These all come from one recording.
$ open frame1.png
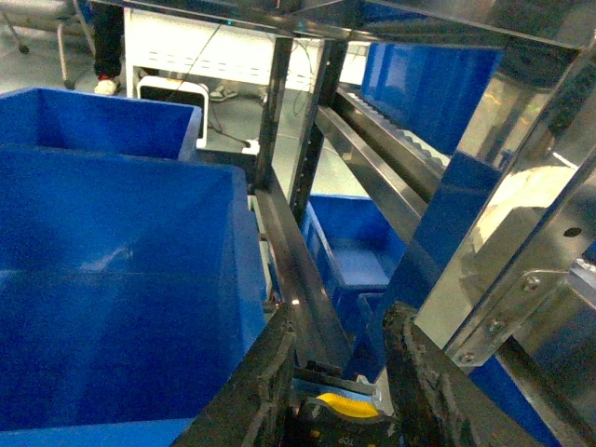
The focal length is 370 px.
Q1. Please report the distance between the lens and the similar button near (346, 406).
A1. The distance between the lens and the similar button near (346, 406) is 0.087 m.

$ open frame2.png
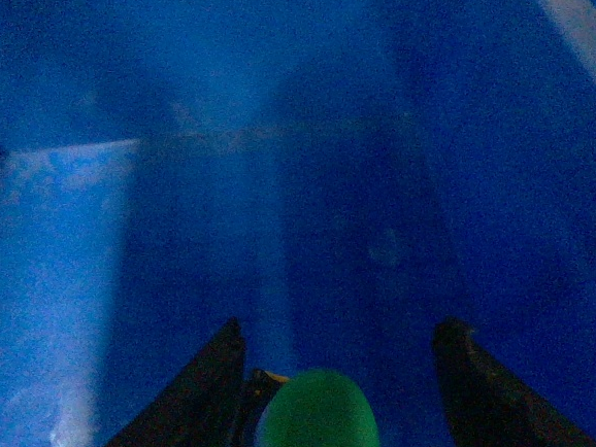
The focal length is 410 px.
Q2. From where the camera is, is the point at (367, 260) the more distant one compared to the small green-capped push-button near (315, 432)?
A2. Yes

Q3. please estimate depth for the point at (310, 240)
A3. The point at (310, 240) is at a depth of 0.321 m.

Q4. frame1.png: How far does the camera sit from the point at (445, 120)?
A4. By my estimate, the point at (445, 120) is 0.610 m from the camera.

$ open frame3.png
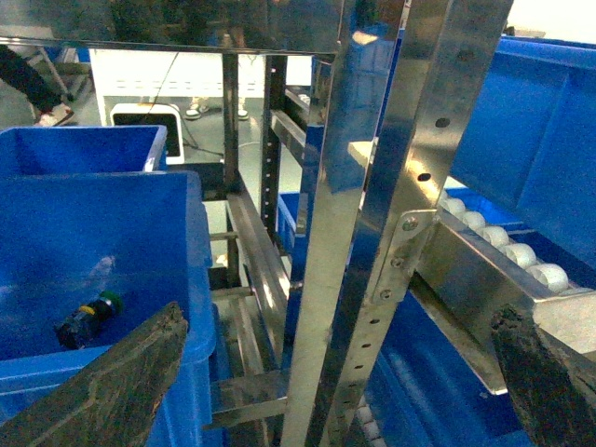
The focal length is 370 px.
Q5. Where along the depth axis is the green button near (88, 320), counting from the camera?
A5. The estimated depth of the green button near (88, 320) from the camera is 0.473 m.

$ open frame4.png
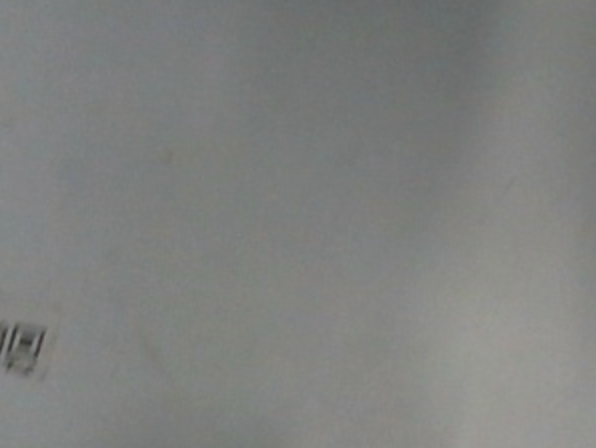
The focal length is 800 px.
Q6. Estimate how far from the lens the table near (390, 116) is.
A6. The distance from the camera to the table near (390, 116) is 0.228 m.

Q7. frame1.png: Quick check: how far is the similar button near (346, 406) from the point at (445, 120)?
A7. A string stretched from the similar button near (346, 406) to the point at (445, 120) would measure 0.612 m.

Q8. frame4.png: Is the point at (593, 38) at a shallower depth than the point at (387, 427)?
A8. No

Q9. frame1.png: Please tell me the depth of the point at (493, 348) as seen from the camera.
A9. Relative to the camera, the point at (493, 348) sits at a depth of 0.337 m.

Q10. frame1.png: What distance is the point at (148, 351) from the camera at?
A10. The point at (148, 351) sits 0.418 m from the camera.

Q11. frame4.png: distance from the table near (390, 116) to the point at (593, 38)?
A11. In the real scene, the table near (390, 116) and the point at (593, 38) are separated by 0.069 m, point to point.

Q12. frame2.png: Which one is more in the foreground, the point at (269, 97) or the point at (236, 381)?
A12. Between the point at (236, 381) and the point at (269, 97), the nearer to the camera turns out to be the point at (236, 381).

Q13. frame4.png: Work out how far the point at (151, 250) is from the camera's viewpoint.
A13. Relative to the camera, the point at (151, 250) sits at a depth of 0.216 m.

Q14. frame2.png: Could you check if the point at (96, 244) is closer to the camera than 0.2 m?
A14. No

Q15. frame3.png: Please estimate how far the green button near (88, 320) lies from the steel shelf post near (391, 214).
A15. The distance from the green button near (88, 320) to the steel shelf post near (391, 214) is 0.400 m.

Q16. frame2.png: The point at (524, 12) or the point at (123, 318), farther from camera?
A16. As for the point at (524, 12) and the point at (123, 318), the farther away is the point at (123, 318).

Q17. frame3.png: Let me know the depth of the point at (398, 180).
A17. Seen from the camera, the point at (398, 180) lies at a depth of 0.323 m.

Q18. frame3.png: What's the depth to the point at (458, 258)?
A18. From the lens, the point at (458, 258) is about 0.338 m away.

